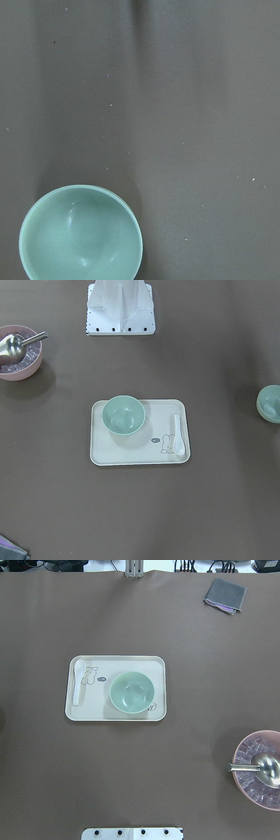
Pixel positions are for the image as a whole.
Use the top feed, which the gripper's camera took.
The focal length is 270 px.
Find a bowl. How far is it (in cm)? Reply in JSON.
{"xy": [80, 233], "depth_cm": 34.4}
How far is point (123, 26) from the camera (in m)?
0.335
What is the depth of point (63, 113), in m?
0.342
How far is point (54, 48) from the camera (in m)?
0.337
